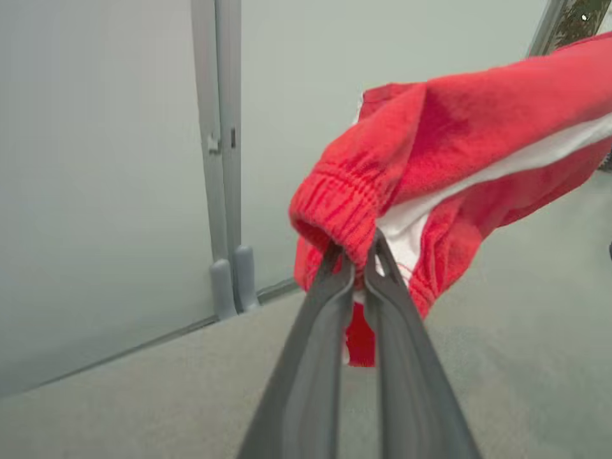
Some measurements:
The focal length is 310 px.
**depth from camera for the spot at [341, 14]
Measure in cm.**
50.5

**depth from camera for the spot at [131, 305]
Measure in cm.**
60.6

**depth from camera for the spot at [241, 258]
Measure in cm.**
68.8

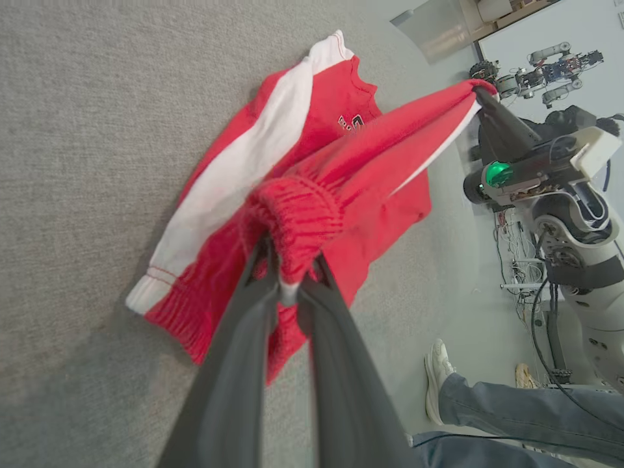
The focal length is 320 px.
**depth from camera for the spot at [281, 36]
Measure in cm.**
22.8

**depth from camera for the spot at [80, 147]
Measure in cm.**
11.1

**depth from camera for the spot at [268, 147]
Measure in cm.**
17.8

